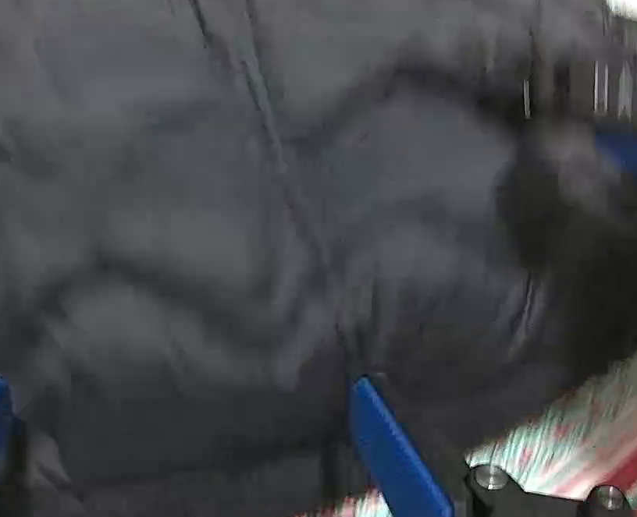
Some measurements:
Please verify whether the lens is less than 5.2 cm from point (412,429). Return a boolean.

false

Are the camera and point (447,515) less than 11 cm apart? Return a boolean.

true

depth from camera for point (412,480)
Tell me briefly.

Roughly 8.4 cm from the viewpoint.

Tell me the distance from the camera to point (504,500). Tell me briefly.

7.3 cm from the camera.

What's the depth of point (428,463) in this frame? Tell me briefly.

Around 8.3 cm.

